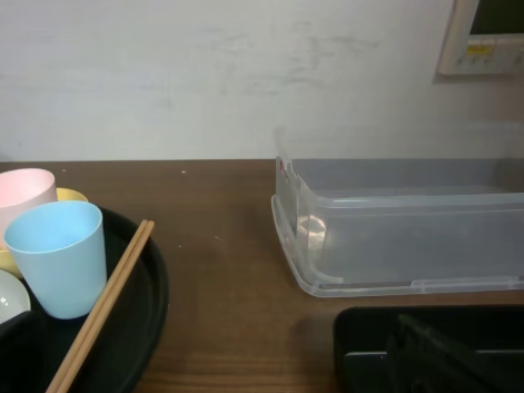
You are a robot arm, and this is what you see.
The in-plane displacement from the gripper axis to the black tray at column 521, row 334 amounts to 0.23 m right and 0.13 m down.
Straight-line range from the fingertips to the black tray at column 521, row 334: 0.30 m.
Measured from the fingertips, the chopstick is 0.21 m away.
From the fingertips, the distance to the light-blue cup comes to 0.27 m.
